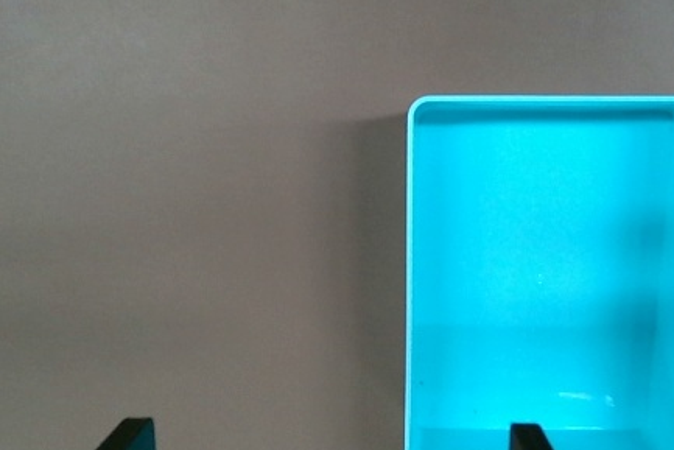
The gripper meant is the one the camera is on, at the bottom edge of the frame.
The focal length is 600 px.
Right or left: which way to slide the gripper toward the turquoise bin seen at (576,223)? Return JSON.
=> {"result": "right"}
vertical offset, wrist-cam image, gripper line to the turquoise bin
(Unit: mm) Return JSON. Use signs: + is up.
=> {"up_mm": 9}
Tell me the along-axis distance from the gripper's tips to the turquoise bin. (Unit: mm) Return JSON.
=> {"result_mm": 367}
